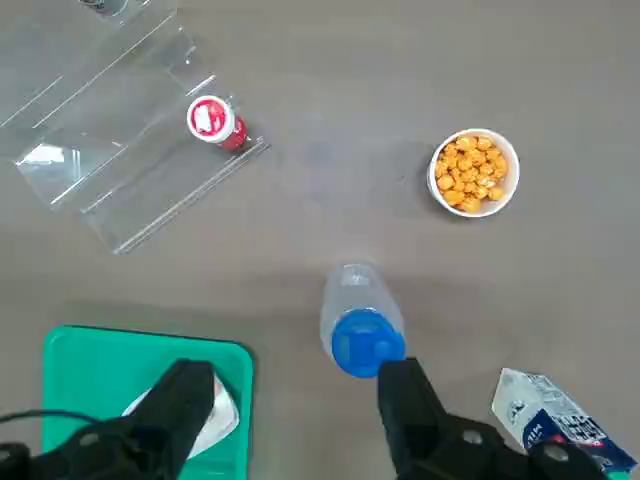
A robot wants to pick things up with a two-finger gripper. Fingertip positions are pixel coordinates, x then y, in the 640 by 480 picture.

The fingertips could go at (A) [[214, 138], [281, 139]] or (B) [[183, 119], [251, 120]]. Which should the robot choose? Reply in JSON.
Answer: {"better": "B", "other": "finger_hits_object"}

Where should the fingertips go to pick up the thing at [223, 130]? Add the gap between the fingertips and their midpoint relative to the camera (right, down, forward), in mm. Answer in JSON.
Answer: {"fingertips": [[203, 148], [232, 98]], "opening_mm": 75, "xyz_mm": [-136, -156, 499]}

